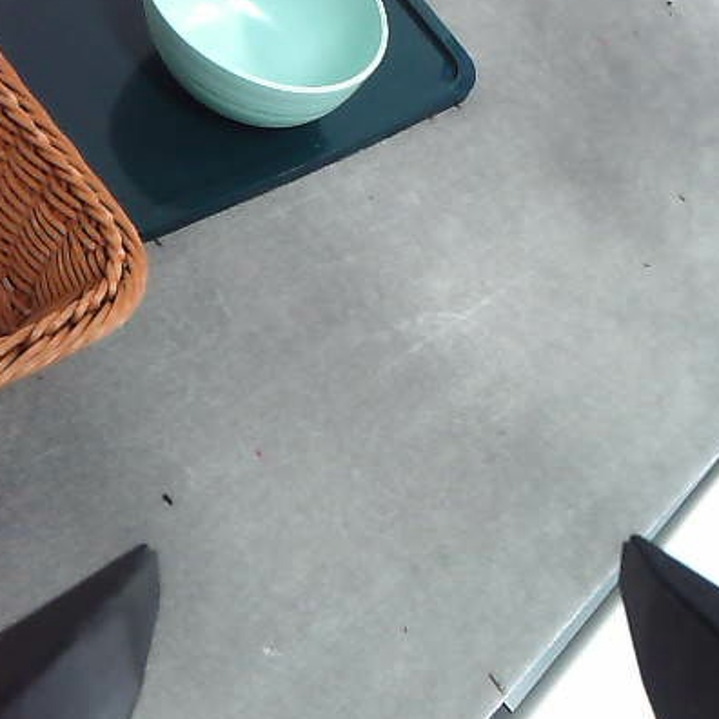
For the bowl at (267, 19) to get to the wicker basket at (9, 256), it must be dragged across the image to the left.
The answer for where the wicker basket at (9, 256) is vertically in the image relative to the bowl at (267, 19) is down.
